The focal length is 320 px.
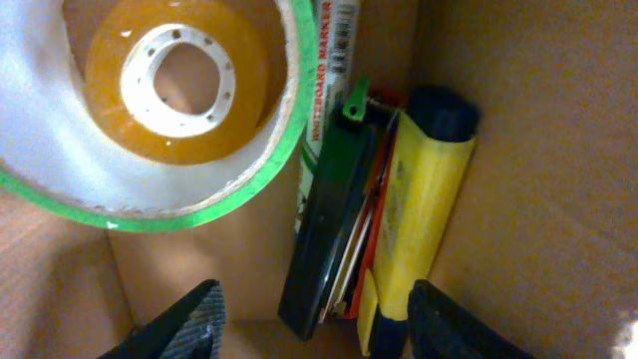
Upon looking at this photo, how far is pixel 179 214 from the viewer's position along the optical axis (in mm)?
88

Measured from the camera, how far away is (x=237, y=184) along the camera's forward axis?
8.5cm

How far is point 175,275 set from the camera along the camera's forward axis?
15.9 centimetres

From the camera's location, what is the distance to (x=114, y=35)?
97mm

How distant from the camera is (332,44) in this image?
0.103 metres

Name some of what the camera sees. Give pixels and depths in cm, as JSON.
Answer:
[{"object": "green tape roll", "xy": [149, 130], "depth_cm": 10.9}, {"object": "dark cap", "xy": [443, 115], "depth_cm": 8.1}, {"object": "whiteboard marker", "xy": [337, 41], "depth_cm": 10.4}]

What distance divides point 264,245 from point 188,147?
2.50 inches

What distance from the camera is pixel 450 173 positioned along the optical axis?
8.6 cm

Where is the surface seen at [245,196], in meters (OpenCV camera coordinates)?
(-0.020, 0.004, 0.087)

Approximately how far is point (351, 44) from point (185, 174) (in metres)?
0.069

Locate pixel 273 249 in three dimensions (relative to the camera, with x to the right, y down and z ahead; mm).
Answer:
(-22, 33, 155)

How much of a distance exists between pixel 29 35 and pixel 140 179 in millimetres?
52

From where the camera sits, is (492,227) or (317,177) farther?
(317,177)

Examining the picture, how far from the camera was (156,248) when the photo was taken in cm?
15.1

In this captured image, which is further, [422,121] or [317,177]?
[317,177]

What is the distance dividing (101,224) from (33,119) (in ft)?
0.120

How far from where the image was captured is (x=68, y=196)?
0.084m

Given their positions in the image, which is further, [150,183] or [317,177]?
[317,177]
